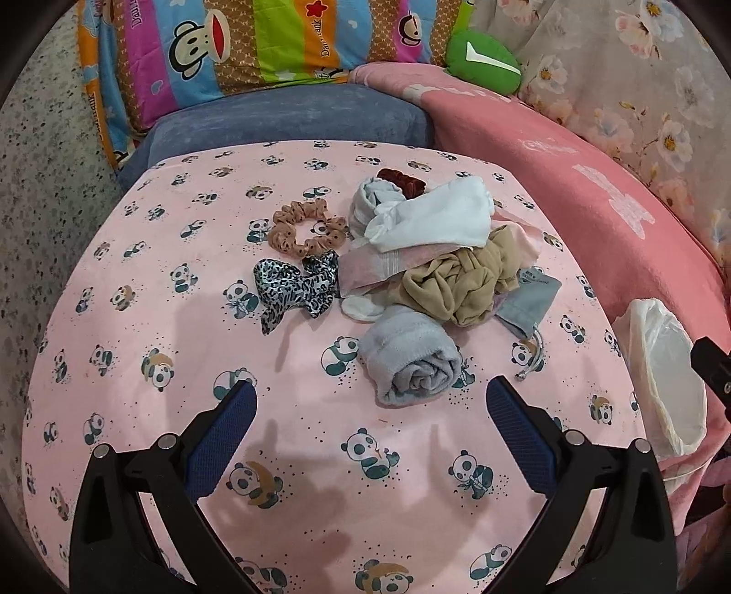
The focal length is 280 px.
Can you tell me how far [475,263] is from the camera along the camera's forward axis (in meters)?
0.18

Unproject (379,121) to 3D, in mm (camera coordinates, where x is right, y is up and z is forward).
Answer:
(18, 428, 581)

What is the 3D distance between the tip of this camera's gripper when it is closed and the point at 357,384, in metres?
0.06

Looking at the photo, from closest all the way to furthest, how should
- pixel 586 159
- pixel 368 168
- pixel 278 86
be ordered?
pixel 368 168 < pixel 586 159 < pixel 278 86

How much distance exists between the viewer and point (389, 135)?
61.7 cm

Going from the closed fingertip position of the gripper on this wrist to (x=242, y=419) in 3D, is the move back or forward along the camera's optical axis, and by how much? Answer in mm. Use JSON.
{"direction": "back", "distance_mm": 37}

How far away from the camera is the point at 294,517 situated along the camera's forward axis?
124mm

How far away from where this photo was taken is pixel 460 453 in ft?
0.52

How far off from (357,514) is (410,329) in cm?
11.7

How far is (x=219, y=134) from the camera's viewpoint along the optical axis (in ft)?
1.36

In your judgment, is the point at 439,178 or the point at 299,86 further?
the point at 299,86

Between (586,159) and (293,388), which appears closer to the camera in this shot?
(293,388)

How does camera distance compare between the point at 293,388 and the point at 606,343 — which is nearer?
the point at 293,388

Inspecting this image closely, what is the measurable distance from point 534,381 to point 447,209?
5.93 inches

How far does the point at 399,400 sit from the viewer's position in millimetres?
168

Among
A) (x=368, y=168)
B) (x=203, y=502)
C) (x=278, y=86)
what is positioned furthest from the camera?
(x=278, y=86)

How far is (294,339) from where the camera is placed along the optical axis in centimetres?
19.5

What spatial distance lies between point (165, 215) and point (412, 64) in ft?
3.43

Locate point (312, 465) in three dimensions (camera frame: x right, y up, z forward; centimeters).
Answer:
(-3.6, -10.0, 14.7)

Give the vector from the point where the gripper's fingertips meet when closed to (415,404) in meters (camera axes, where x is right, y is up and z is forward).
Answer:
(0.029, -0.035, 0.046)

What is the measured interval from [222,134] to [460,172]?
0.44 m

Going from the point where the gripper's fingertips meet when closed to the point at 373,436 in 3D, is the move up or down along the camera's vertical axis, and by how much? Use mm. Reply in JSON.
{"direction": "down", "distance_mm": 51}

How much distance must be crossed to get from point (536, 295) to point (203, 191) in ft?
1.32

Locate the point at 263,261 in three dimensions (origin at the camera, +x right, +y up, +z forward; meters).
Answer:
(-0.087, 0.030, 0.213)

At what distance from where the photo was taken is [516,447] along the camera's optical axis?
0.263 feet

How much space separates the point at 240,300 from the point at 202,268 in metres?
0.06

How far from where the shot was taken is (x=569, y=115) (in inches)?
29.04
